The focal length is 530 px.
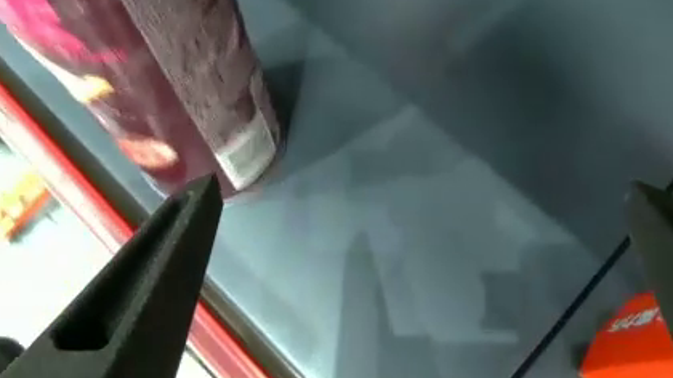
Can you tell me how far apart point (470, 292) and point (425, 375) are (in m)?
0.040

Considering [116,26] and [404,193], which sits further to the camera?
[404,193]

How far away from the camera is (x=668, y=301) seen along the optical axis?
0.307 ft

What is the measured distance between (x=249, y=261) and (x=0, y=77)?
167mm

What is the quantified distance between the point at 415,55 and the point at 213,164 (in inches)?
4.76

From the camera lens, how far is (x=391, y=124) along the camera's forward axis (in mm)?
255

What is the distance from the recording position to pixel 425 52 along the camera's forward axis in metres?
0.269

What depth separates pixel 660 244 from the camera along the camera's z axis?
0.312ft

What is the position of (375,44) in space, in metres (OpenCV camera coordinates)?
(0.021, -0.075, 0.274)

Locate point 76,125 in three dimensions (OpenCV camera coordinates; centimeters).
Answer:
(-12.7, -3.1, 27.3)

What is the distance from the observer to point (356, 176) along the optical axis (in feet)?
0.806

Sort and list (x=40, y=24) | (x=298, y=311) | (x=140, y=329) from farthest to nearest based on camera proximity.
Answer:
(x=298, y=311), (x=40, y=24), (x=140, y=329)

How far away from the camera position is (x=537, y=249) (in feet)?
0.730

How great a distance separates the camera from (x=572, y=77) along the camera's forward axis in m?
0.252

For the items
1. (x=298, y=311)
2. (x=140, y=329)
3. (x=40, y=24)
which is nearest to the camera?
(x=140, y=329)

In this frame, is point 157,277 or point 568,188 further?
point 568,188

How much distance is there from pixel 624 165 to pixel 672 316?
0.529 feet

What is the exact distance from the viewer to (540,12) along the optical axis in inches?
10.54

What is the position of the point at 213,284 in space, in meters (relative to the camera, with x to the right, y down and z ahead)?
(-0.054, 0.043, 0.240)

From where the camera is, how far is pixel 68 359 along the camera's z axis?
0.247 ft

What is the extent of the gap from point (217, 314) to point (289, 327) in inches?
1.21

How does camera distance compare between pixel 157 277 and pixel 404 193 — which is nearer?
pixel 157 277

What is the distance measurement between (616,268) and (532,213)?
4.2cm
